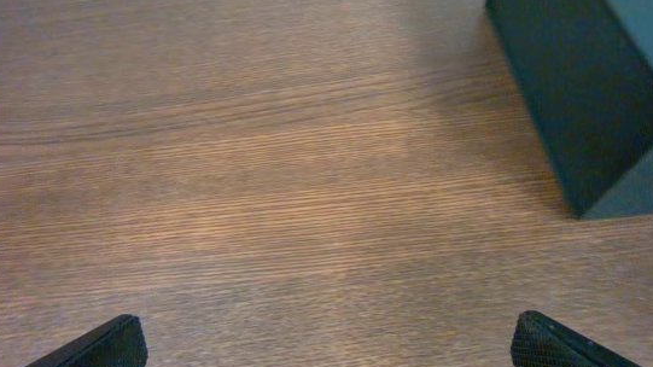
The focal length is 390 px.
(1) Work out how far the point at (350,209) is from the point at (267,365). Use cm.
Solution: 9.1
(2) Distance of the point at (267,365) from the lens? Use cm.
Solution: 18.0
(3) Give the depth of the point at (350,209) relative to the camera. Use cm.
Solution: 22.0
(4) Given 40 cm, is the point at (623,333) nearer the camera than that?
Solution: Yes.
